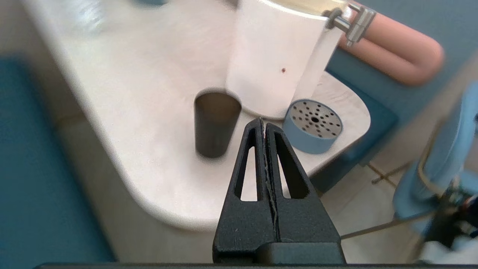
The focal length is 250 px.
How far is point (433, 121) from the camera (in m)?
1.239
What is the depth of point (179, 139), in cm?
50.8
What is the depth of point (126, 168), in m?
0.437
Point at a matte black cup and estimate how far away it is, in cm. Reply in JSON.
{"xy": [218, 107], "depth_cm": 44.3}
